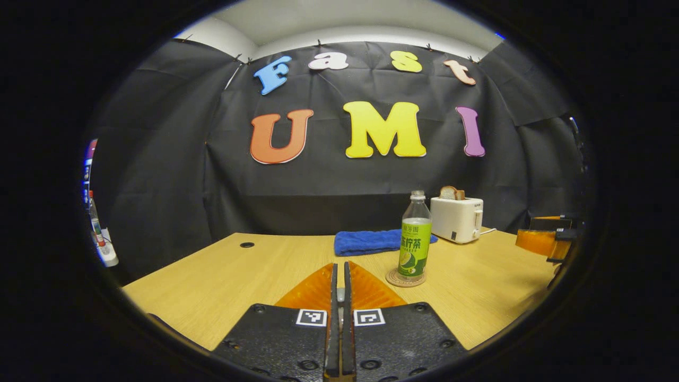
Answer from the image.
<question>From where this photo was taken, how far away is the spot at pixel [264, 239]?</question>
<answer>Approximately 57.5 cm</answer>
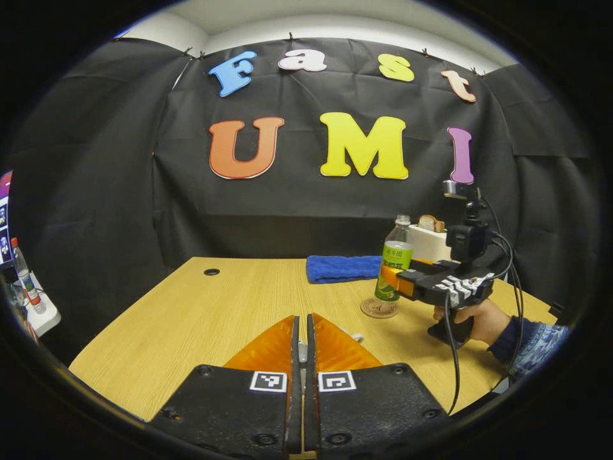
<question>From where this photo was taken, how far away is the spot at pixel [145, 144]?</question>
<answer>Approximately 58.7 cm</answer>
